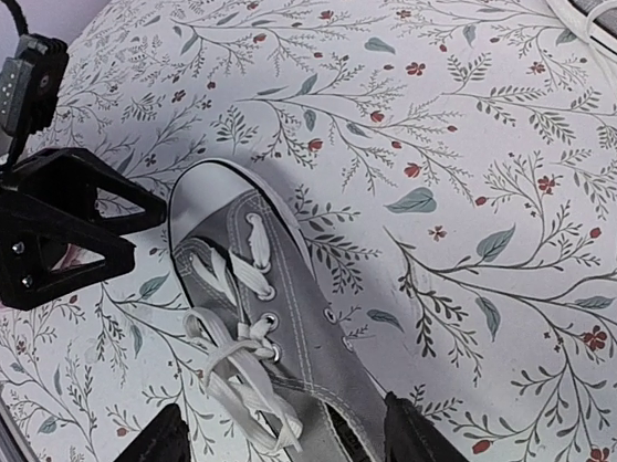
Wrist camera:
forward reach from the gripper tips to the shoe near (261, 315): 8.6 centimeters
TCP lateral offset to the shoe near (261, 315): left 1.1 centimeters
